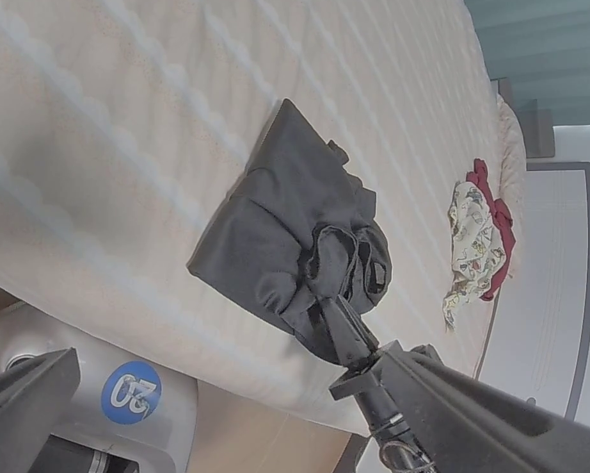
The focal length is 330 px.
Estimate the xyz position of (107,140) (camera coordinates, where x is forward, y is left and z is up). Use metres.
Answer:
(0.209, 0.135, 0.069)

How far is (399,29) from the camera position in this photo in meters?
0.580

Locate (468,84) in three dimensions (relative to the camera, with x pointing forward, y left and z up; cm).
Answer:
(100.9, -59.9, 48.5)

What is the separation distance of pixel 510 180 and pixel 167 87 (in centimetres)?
150.0

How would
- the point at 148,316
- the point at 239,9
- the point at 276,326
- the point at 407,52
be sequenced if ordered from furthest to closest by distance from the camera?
the point at 407,52 > the point at 276,326 > the point at 239,9 > the point at 148,316

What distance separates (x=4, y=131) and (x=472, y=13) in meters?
1.920

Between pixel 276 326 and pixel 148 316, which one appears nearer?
pixel 148 316

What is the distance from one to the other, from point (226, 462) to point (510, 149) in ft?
5.468

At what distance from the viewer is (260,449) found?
1044mm

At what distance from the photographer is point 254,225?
0.305 meters

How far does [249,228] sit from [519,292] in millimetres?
1625

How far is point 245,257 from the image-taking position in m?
0.305

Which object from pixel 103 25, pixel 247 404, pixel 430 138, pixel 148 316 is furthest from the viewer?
pixel 247 404

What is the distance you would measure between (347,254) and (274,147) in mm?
153

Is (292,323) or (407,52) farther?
(407,52)

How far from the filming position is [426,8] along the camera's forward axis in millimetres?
717

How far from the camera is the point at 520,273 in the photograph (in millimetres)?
1498

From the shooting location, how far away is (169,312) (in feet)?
0.882

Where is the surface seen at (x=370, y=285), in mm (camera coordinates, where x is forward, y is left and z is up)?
(430, -97, -63)

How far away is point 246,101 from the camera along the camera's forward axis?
0.307 m

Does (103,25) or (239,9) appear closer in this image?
(103,25)

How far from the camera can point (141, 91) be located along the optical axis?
22.5 centimetres

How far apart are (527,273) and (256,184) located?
5.498 feet
